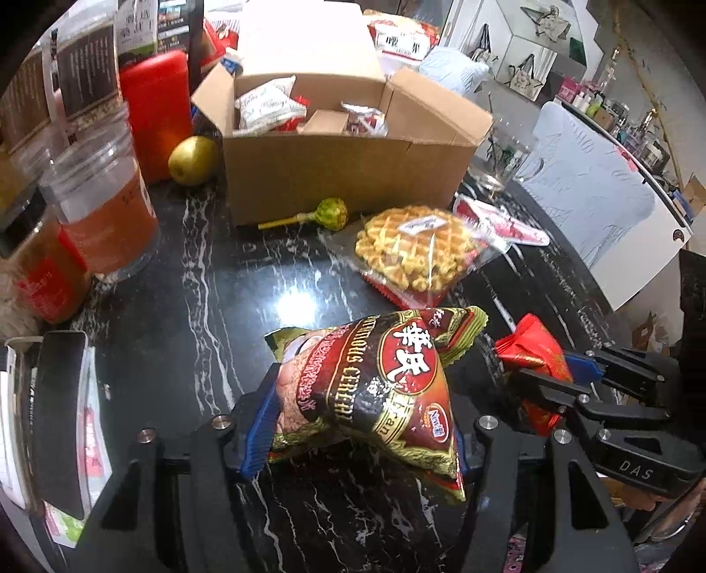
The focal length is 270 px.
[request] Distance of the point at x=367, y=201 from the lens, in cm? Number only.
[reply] 24.3
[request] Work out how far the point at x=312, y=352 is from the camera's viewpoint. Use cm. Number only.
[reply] 9.6
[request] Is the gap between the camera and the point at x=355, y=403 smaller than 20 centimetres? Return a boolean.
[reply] true
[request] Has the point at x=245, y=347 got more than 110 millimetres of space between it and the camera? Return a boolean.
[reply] true
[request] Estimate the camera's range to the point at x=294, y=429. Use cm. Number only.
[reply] 8.7
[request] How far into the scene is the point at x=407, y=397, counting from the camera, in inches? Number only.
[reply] 2.8
